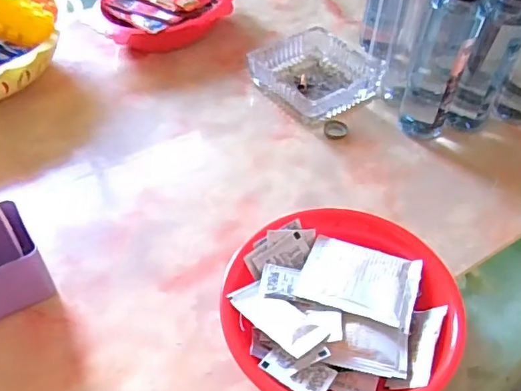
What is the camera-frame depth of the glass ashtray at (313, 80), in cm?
63.4
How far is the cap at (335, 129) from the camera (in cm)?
59.3
